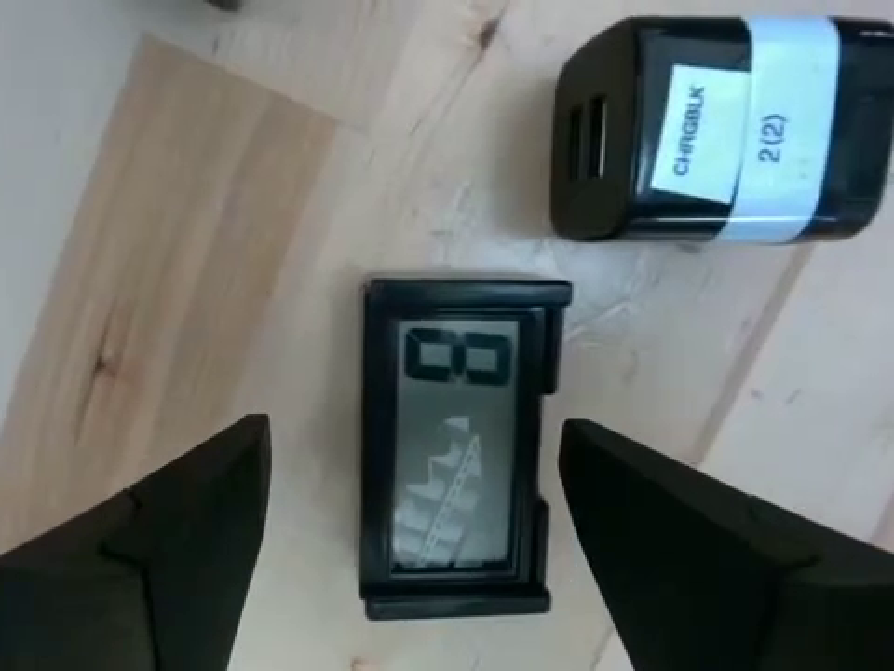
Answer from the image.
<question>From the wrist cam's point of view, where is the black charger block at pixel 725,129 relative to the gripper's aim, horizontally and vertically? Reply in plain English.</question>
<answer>The alignment correction needed for the black charger block at pixel 725,129 in the end effector's frame is 1.6 in to the right and 2.1 in up.</answer>
